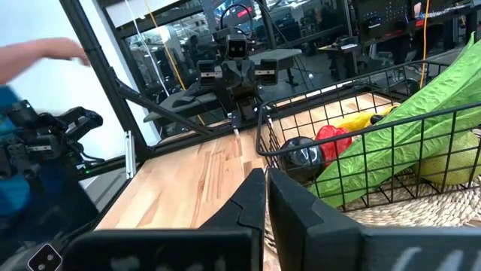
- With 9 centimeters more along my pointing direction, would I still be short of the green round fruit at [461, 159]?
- yep
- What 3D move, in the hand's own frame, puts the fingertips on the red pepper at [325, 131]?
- right by 10.9 centimeters, then down by 6.8 centimeters, then forward by 25.0 centimeters
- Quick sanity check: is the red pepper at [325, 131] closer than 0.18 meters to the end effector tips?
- nope
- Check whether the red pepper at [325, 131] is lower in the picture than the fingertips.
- nope
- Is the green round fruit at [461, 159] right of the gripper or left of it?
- right
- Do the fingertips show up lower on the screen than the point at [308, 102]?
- yep
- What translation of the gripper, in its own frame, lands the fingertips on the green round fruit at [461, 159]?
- right by 22.9 centimeters, then down by 6.3 centimeters, then forward by 14.5 centimeters
